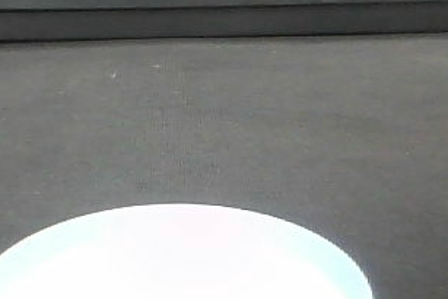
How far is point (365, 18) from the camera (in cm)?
99.0
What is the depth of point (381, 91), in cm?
72.9
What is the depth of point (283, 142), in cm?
59.7
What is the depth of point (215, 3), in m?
0.99
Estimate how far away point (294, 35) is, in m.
0.99
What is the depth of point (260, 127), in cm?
63.3
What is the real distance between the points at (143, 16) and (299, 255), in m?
0.70
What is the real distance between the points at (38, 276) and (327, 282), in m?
0.15
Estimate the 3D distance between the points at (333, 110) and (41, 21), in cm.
50.8
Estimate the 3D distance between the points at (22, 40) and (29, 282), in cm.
71.8
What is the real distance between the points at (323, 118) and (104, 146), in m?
0.20
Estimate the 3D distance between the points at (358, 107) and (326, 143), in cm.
11.4
